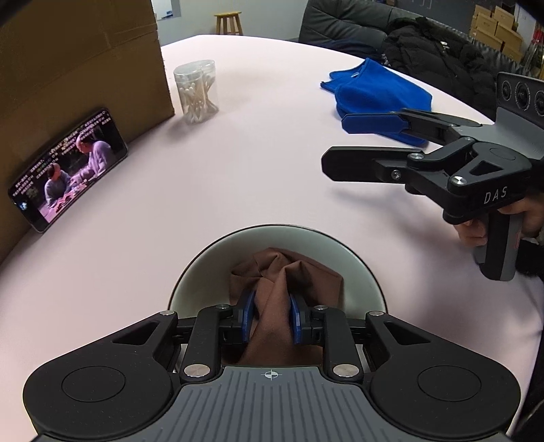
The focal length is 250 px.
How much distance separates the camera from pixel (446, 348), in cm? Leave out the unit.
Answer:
6.0
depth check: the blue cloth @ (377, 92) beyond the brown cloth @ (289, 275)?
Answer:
yep
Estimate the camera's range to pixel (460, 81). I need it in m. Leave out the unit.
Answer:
0.787
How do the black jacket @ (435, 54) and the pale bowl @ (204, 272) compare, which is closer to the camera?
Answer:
pale bowl
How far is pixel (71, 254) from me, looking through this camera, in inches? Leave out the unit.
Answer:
7.5
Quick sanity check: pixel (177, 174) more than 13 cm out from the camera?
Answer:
yep
